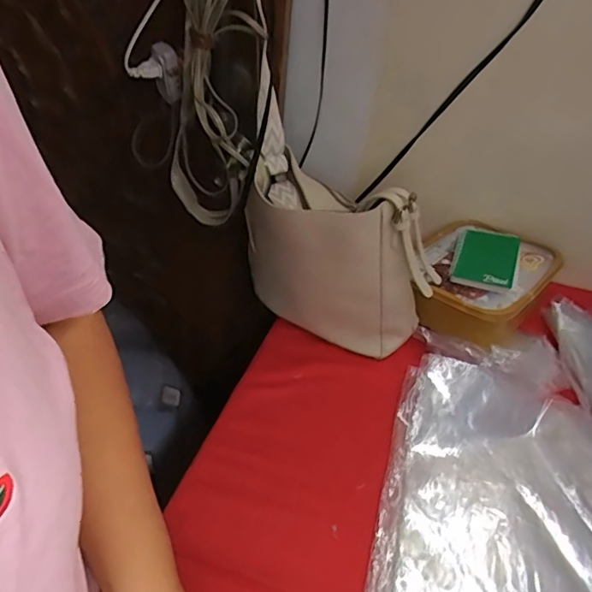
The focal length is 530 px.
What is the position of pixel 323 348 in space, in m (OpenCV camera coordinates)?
(0.037, 0.069, 0.701)

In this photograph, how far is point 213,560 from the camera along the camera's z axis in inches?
19.07

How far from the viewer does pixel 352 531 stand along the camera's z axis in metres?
0.514

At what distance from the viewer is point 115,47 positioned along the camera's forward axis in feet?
2.387

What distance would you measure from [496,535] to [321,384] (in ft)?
0.809

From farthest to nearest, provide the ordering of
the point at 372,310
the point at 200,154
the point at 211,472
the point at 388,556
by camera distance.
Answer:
1. the point at 200,154
2. the point at 372,310
3. the point at 211,472
4. the point at 388,556

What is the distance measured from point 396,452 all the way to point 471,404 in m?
0.109

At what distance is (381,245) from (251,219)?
182mm

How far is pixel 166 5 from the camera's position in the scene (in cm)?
60.6

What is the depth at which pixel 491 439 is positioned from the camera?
0.601m

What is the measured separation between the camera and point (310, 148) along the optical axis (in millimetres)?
800

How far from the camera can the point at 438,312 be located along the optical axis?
2.238 feet

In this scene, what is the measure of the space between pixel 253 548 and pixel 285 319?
1.008ft

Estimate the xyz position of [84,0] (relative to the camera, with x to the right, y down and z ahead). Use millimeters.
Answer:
(-278, -388, 698)

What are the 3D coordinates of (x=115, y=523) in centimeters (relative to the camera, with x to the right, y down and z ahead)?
(-12.3, 15.4, 36.0)

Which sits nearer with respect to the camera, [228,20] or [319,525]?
[319,525]

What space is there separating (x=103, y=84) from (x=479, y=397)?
66.4cm

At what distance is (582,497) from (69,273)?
54.4 centimetres

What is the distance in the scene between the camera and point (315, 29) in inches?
28.19

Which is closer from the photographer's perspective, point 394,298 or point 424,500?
point 424,500

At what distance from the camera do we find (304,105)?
780 mm

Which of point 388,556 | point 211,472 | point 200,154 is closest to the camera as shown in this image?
point 388,556

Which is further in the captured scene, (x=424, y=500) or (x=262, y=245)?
(x=262, y=245)
